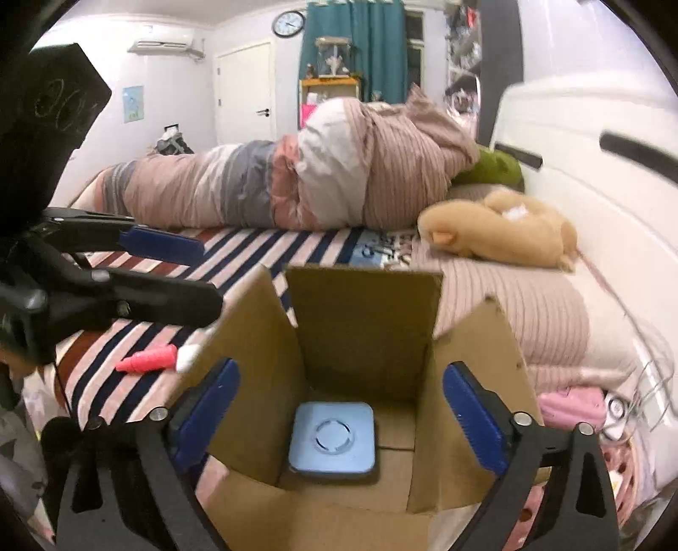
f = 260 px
Which is the more faraway one, the blue speaker at (332, 438) or the point at (507, 417)? Answer in a sentence.

Measured from the camera, the farther of the blue speaker at (332, 438) and the point at (507, 417) is the blue speaker at (332, 438).

what is distance of the open box at (360, 339) to the camera
Answer in a sentence.

The camera's distance to the open box at (360, 339) comes out to 24.2 centimetres.

How much depth separates the point at (239, 240) from the point at (223, 96)? Answer in a sentence.

The point at (223, 96) sits deeper in the scene than the point at (239, 240), by 180.7 centimetres.

Give me the range from the camera to the point at (546, 176). Answer in a sentence.

Looking through the camera, the point at (546, 176) is about 56.3 centimetres away.

